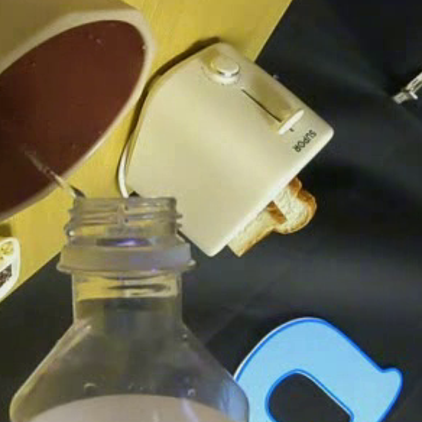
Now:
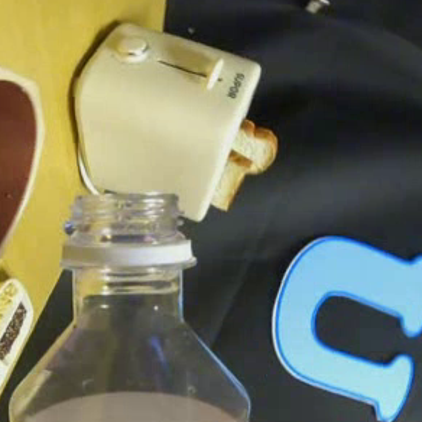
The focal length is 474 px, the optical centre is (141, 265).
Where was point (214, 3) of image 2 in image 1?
[308, 60]
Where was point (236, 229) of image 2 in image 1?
[236, 279]
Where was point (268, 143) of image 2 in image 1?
[306, 208]
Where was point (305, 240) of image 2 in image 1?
[295, 314]
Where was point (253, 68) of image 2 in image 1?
[326, 131]
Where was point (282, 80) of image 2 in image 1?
[340, 156]
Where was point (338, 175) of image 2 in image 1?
[352, 265]
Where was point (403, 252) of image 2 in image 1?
[380, 358]
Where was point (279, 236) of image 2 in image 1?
[273, 300]
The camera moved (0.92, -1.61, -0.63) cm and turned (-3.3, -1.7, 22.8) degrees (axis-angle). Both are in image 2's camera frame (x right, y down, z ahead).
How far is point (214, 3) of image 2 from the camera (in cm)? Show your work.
In image 1: (308, 60)
Lens distortion: too large to triangulate
Depth ≈ 87.6 cm
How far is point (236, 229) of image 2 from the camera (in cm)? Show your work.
In image 1: (236, 279)
Lens distortion: too large to triangulate
Depth ≈ 77.0 cm
